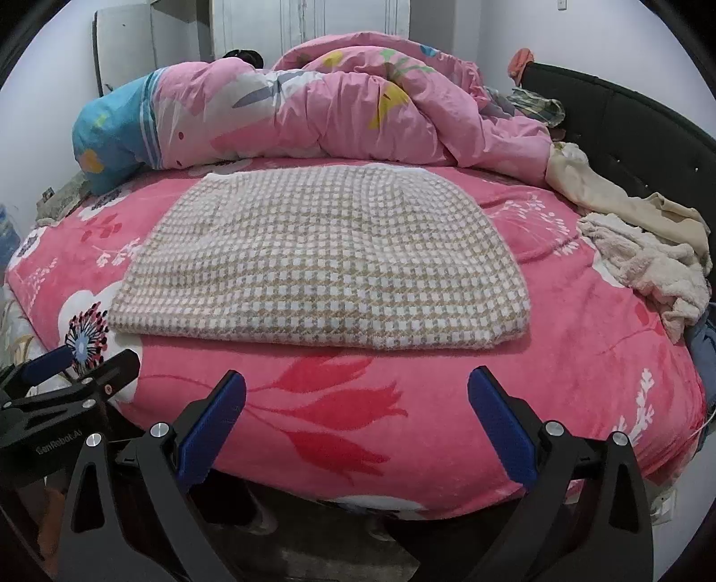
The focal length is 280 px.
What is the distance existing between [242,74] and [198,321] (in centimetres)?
53.3

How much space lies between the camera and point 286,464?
0.199 metres

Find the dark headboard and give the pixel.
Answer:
(636, 126)

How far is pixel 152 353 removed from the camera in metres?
0.232

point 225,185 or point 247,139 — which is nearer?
point 225,185

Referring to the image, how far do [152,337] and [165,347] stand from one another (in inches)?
1.04

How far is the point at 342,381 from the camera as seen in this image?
8.87 inches

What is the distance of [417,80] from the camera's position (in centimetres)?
44.2

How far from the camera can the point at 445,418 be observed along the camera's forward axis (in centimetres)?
20.1

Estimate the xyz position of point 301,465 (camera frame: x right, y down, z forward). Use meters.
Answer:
(-0.044, 0.142, 0.198)

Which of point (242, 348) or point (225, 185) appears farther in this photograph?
point (225, 185)

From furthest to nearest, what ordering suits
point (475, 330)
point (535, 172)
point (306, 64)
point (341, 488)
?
1. point (306, 64)
2. point (535, 172)
3. point (475, 330)
4. point (341, 488)

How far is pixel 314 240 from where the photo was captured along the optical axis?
27.8 centimetres

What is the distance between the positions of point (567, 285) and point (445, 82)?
490 millimetres

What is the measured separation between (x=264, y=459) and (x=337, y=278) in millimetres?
175

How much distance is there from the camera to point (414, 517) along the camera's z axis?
225mm

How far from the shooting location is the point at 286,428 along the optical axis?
204mm

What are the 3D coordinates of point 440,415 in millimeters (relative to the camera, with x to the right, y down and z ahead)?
(70, 97, 204)
